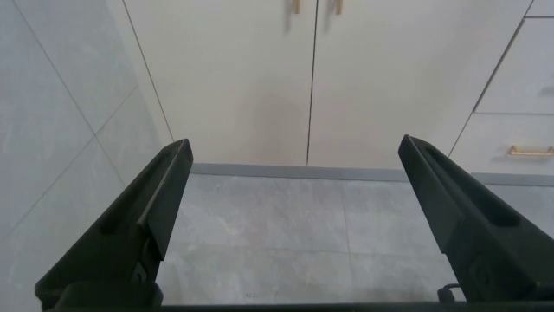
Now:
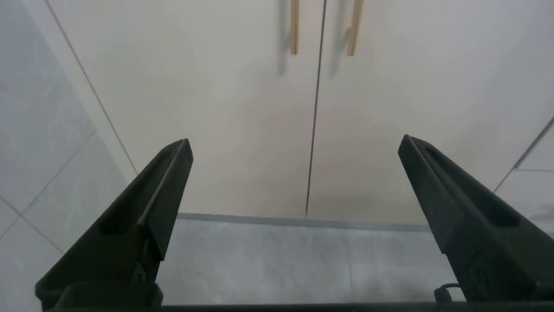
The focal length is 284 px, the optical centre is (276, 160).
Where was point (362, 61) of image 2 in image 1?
[347, 19]
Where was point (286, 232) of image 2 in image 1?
[289, 183]
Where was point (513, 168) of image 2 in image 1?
[472, 112]
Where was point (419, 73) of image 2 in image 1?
[390, 28]
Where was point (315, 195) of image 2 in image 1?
[313, 142]
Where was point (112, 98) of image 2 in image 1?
[153, 54]
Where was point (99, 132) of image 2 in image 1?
[140, 85]
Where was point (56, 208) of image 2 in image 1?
[113, 137]
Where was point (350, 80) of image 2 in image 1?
[338, 35]
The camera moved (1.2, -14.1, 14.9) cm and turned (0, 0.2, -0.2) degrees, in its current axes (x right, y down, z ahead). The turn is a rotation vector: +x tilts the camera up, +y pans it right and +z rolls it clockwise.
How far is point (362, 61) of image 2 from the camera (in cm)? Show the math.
In image 1: (347, 19)
Lens distortion: small
Without the rotation = (347, 19) rotated by (0, -0.2, 0.2) degrees = (346, 19)
Shift in y = 19 - 61 = -42 px
Pixels from centre = 19 - 160 = -141 px
Depth = (focal length * move down - pixels from centre * move ahead) / shift = (284 * (-14.1) - (-141) * 14.9) / (-42) = (-4004.4 - (-2100.9)) / (-42) = -1903.5 / (-42) = 45.3 cm
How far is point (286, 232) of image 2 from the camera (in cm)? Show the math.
In image 1: (289, 183)
Lens distortion: small
Without the rotation = (289, 183) rotated by (0, -0.2, 0.2) degrees = (288, 183)
Shift in y = 183 - 232 = -49 px
Pixels from centre = 183 - 160 = 23 px
Depth = (focal length * move down - pixels from centre * move ahead) / shift = (284 * (-14.1) - 23 * 14.9) / (-49) = (-4004.4 - 342.7) / (-49) = -4347.1 / (-49) = 88.7 cm
